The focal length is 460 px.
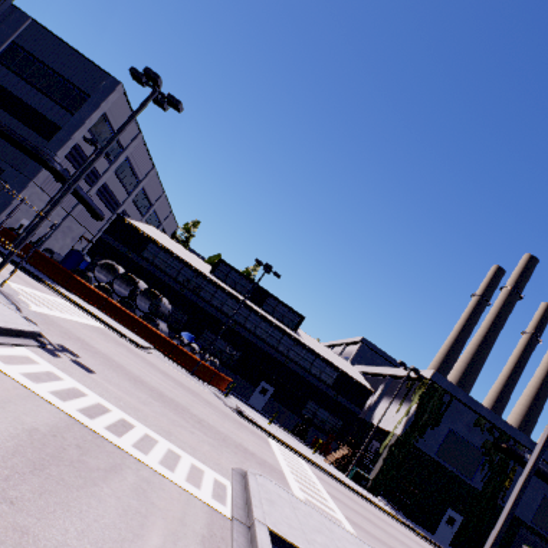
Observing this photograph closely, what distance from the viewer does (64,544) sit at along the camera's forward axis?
210 inches

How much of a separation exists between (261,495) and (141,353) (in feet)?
61.4

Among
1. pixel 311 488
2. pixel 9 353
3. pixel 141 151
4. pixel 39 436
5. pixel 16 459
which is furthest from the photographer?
pixel 141 151

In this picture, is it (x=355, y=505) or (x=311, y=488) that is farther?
(x=355, y=505)

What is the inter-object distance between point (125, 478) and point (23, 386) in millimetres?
3127

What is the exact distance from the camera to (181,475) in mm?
10432

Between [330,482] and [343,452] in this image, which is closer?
[330,482]

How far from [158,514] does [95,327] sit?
67.7ft

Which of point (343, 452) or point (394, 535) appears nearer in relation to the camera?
point (394, 535)

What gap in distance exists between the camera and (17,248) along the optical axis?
18.5 metres

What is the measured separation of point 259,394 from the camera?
150ft

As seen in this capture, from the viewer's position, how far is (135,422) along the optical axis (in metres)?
12.4

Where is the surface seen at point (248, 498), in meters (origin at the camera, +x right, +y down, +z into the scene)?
(-0.59, 5.63, 11.32)

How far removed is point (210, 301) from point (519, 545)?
34.1m

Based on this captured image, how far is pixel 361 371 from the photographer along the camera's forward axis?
54582 millimetres

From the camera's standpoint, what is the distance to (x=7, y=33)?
3764 cm

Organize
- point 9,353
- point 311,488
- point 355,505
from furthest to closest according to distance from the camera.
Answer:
1. point 355,505
2. point 311,488
3. point 9,353

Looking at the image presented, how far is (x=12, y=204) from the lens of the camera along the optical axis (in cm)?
3549

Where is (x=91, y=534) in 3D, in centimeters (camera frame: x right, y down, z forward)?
(-225, 328, 587)

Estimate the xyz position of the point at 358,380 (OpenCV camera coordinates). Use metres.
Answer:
(8.70, 10.79, 44.92)

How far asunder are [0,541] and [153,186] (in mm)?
55071

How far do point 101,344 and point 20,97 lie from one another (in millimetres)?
24668

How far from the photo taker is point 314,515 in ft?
44.6
